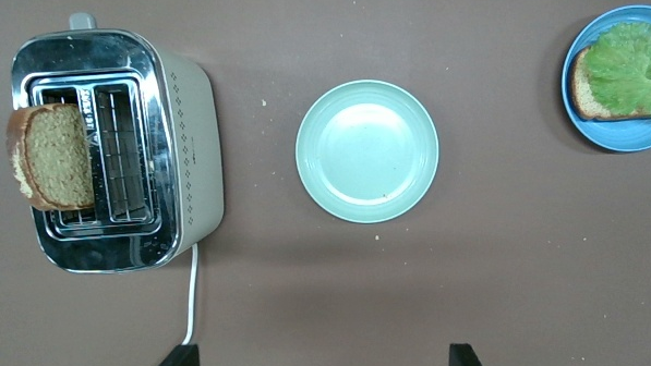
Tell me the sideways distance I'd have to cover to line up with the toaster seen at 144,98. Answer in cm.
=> Left by 19.7 centimetres.
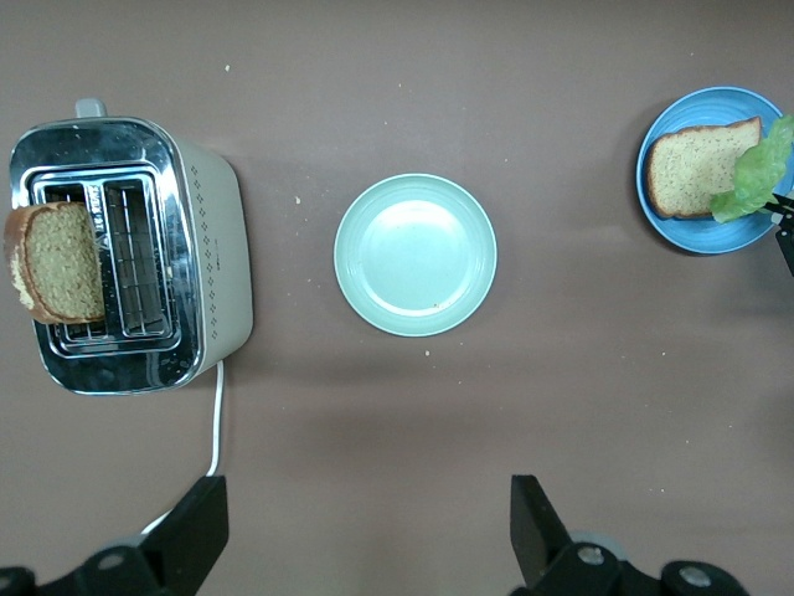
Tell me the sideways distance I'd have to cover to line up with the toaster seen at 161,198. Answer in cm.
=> Left by 20.0 centimetres.
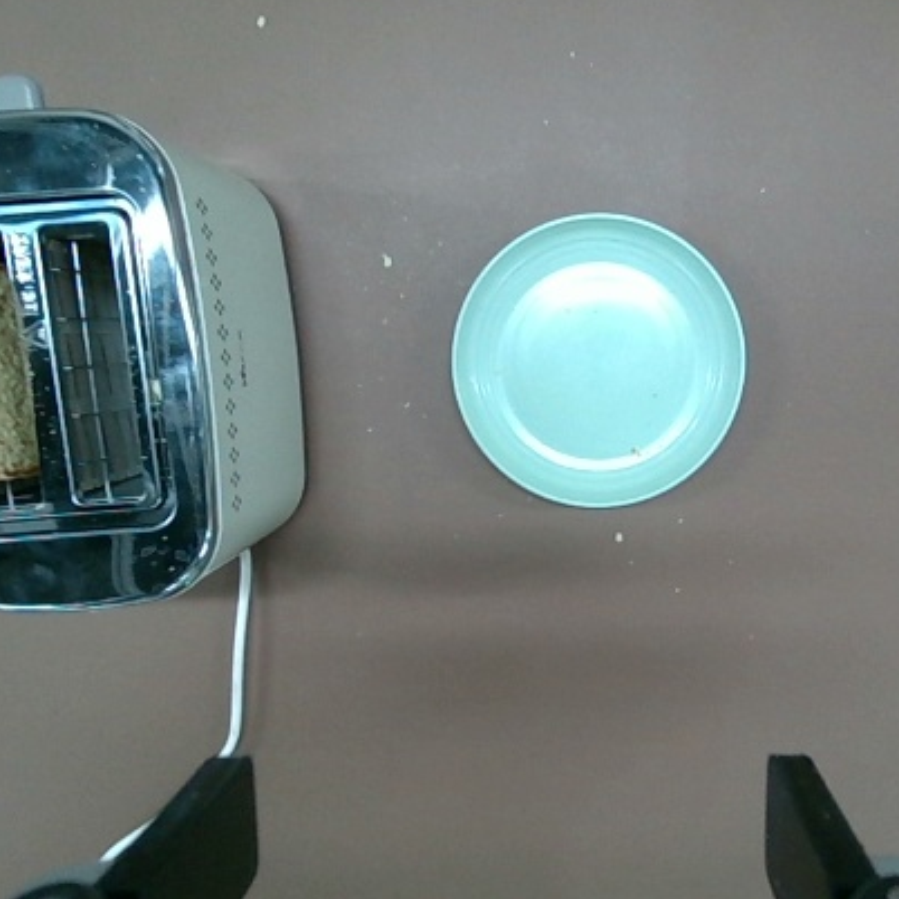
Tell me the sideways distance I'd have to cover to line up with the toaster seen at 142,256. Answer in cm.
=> Left by 19.7 centimetres.
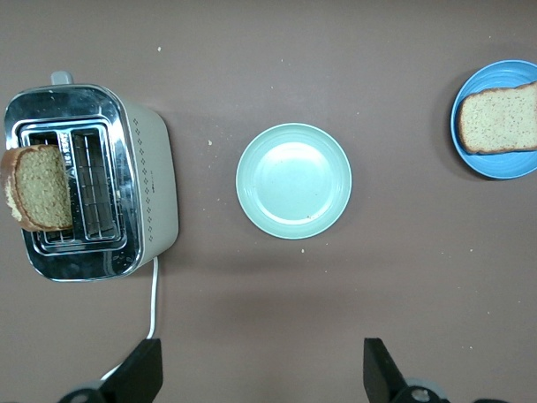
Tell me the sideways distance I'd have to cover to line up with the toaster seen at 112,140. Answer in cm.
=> Left by 20.3 centimetres.
